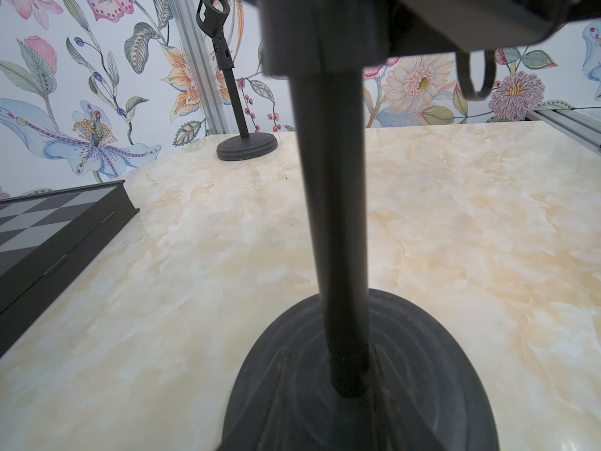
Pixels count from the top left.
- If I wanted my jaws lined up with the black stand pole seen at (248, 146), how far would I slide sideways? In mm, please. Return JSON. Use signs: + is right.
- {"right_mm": -146}
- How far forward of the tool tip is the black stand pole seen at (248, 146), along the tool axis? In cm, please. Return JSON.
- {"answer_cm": 39.3}
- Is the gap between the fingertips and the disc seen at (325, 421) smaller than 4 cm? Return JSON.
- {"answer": true}
